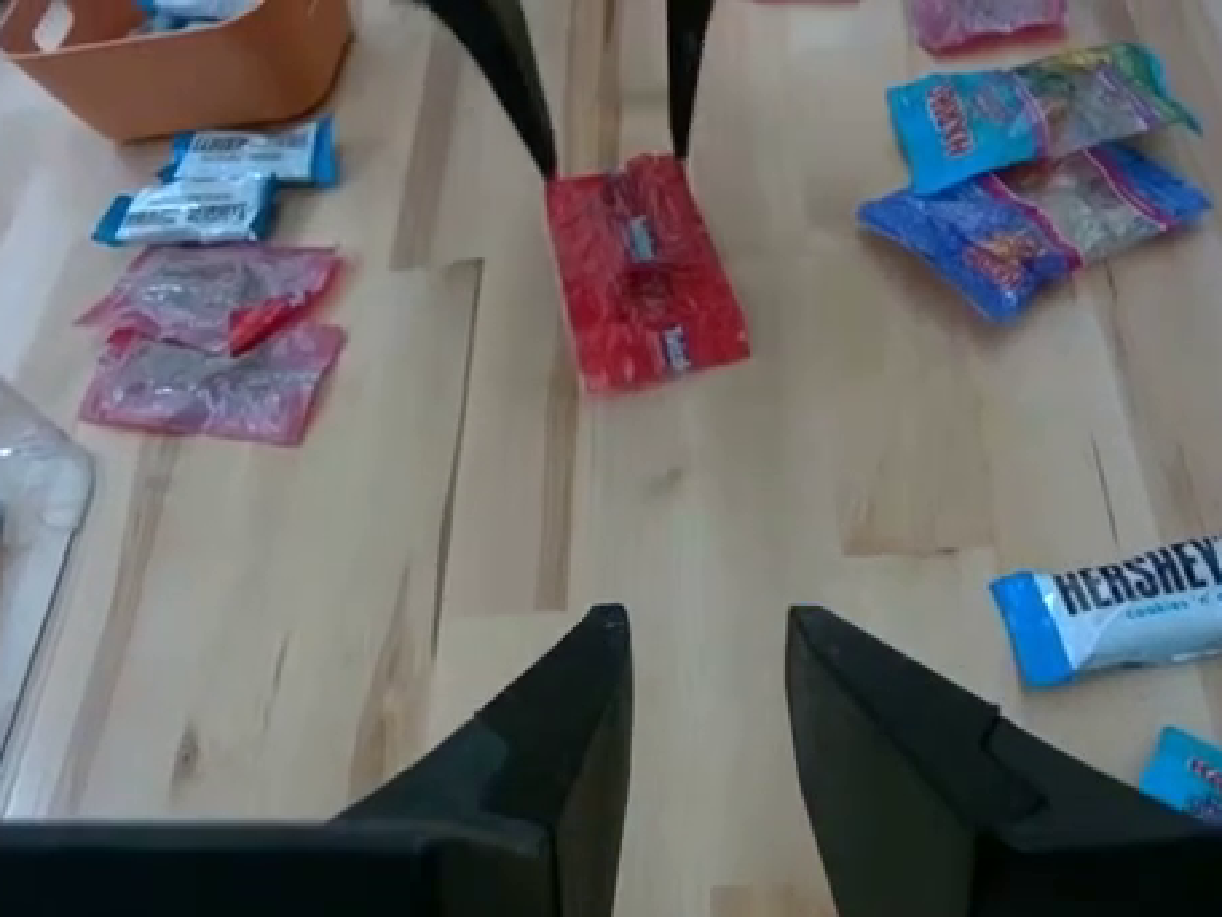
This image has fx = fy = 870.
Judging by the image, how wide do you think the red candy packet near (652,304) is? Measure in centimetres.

about 5.9 cm

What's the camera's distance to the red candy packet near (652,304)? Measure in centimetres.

about 32.1 cm

